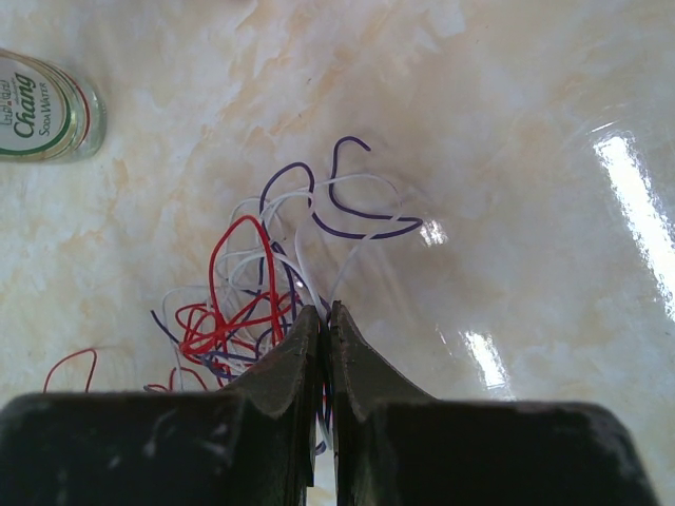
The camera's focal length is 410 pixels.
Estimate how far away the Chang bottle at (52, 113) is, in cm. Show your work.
Real size ≈ 5.5 cm
Edge pixels: (52, 65), (52, 160)
Size in the image = 160 - 65 = 95 px
Depth = focal length · real size / size in the image = 410 · 5.5 / 95 = 23.7 cm
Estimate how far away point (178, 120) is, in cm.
24.7
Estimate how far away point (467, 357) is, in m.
0.196
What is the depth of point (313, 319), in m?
0.128
